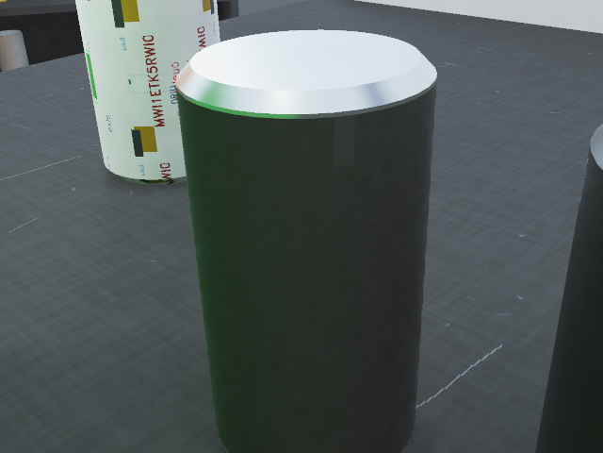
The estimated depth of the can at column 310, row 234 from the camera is 162 millimetres.
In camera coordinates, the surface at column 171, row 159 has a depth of 391 millimetres.
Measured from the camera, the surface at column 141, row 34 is 357 millimetres away.
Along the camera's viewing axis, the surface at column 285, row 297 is 171 millimetres out.
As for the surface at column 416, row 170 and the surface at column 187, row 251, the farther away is the surface at column 187, row 251.
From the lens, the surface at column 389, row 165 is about 160 millimetres away.
